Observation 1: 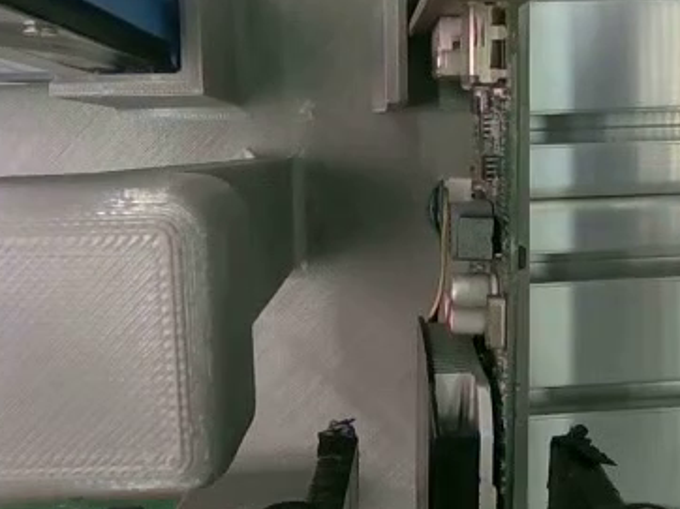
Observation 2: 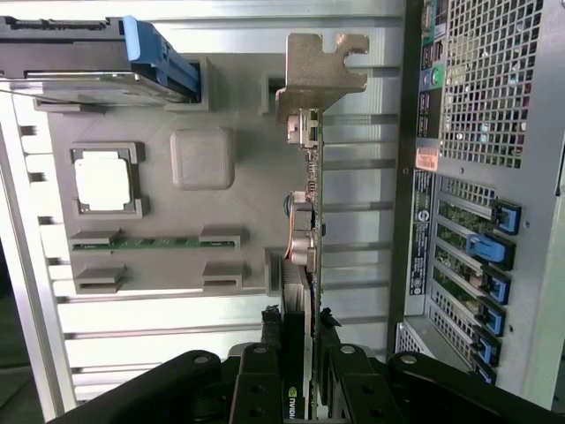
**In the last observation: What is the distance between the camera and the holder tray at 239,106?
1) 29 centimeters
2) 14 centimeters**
1)

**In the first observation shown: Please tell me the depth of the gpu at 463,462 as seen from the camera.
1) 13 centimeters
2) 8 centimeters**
1)

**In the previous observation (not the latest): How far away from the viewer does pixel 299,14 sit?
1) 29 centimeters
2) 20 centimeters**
2)

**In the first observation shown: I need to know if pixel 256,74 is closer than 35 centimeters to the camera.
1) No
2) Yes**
2)

